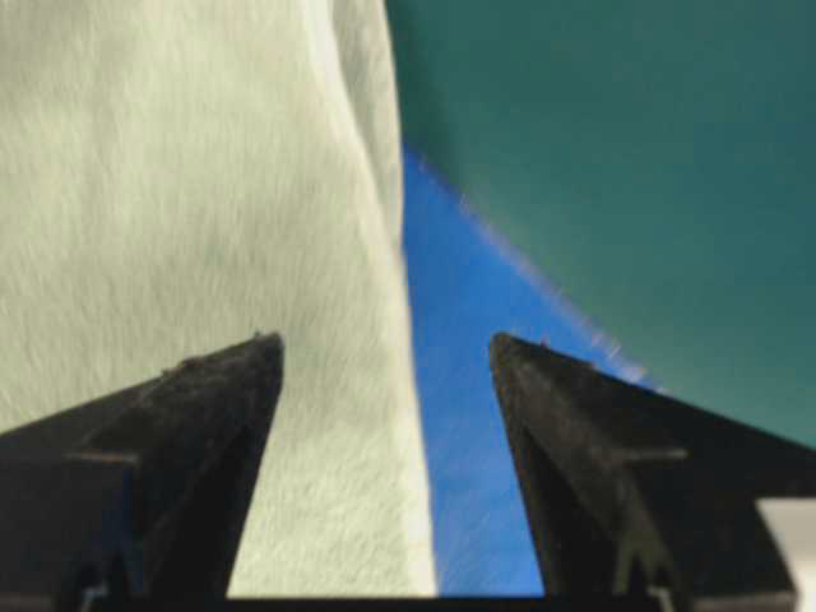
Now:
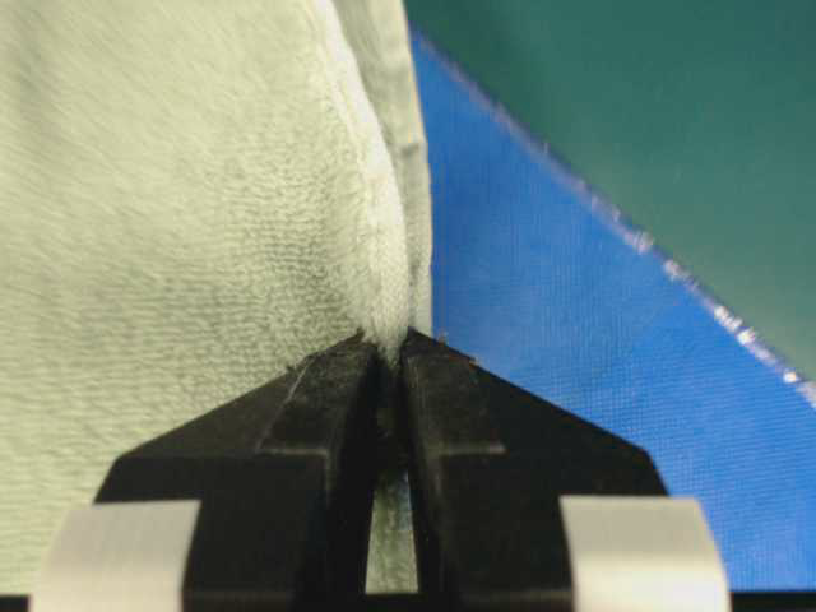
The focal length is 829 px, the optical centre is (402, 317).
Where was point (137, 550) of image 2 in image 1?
moved
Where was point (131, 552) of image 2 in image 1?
moved
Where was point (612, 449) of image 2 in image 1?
on the gripper
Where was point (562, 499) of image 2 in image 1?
on the gripper
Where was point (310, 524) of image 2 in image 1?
on the gripper
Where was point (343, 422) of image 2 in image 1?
on the gripper
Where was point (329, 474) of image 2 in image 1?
on the gripper
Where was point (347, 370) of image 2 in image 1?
on the gripper
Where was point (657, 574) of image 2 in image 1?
on the gripper
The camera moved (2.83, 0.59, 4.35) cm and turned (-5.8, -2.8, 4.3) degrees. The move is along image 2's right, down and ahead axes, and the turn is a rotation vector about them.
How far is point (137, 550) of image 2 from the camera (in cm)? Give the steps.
In image 1: it moved, so can't triangulate
Estimated depth ~ 7.7 cm
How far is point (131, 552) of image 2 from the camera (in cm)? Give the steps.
In image 1: it moved, so can't triangulate
Estimated depth ~ 7.7 cm
